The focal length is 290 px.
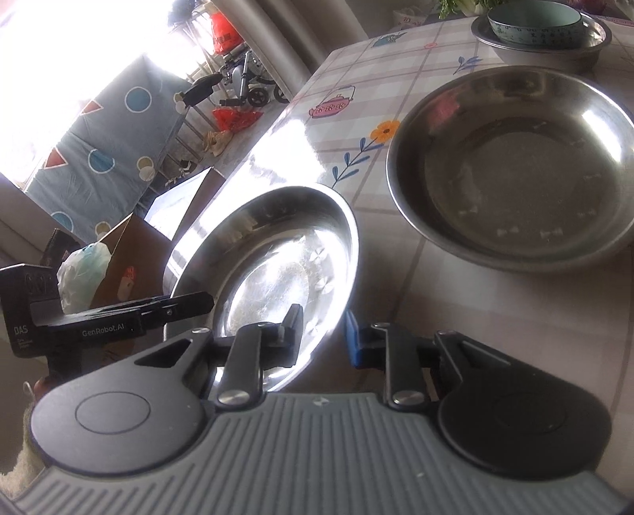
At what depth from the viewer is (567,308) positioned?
0.118 meters

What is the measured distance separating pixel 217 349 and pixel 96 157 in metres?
2.291

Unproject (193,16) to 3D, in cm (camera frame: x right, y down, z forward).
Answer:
(-112.0, -196.9, 186.3)

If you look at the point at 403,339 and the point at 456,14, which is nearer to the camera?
the point at 403,339

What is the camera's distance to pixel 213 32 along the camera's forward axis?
1.632 metres

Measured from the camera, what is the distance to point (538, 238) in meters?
0.147

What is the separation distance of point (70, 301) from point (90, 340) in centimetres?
39.7

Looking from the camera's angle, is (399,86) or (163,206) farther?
(163,206)

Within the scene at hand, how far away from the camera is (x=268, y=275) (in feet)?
0.694

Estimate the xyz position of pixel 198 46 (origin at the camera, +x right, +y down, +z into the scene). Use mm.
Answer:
(-1052, -1663, 1981)

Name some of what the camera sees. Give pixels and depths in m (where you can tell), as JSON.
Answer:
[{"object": "open cardboard box", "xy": [131, 258], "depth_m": 0.532}, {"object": "steel bowl", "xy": [590, 40]}, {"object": "teal ceramic bowl", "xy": [534, 20]}, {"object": "large shallow steel plate", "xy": [277, 269], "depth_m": 0.210}]

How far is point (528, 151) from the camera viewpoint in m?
0.180

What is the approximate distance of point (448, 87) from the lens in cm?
21.5

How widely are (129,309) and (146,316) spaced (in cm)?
1.4

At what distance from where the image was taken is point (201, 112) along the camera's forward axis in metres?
2.132

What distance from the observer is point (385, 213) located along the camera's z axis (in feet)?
0.751

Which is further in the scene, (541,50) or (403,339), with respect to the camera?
(541,50)

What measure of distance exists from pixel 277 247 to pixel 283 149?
0.213 m
